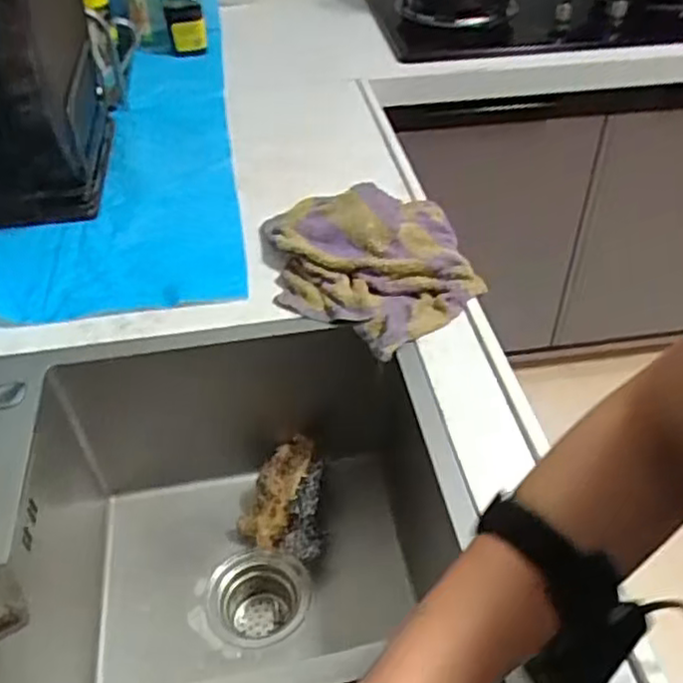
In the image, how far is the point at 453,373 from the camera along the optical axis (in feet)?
2.290

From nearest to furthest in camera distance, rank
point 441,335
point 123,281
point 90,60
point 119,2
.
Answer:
point 441,335 < point 123,281 < point 90,60 < point 119,2

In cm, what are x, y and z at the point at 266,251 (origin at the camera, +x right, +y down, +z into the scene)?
(-8.6, -10.3, 79.7)

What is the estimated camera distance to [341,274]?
73.9cm

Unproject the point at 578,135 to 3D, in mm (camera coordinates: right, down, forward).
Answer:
(510, -441, 1486)

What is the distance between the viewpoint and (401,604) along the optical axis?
0.723m

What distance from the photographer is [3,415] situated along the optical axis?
637mm

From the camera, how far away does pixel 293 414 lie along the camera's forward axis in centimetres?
79.7

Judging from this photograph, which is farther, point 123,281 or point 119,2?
point 119,2

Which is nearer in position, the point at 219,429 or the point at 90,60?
the point at 219,429

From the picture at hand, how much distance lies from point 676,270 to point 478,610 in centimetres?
145.5

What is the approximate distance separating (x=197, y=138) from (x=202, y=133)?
1.3 cm

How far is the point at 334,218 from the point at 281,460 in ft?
0.906

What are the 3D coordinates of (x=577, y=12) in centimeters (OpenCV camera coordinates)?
(43.6, -60.6, 128.0)

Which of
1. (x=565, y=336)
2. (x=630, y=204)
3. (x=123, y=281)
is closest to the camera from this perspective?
(x=123, y=281)

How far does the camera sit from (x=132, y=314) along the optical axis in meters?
0.730

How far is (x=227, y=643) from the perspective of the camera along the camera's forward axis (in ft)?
2.263

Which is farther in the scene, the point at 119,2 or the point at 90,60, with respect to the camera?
the point at 119,2

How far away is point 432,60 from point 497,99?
0.133 m

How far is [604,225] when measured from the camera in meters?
1.479

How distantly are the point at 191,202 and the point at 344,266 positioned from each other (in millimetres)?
270

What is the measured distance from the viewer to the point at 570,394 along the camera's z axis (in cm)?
172.5

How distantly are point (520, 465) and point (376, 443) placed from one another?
8.38 inches
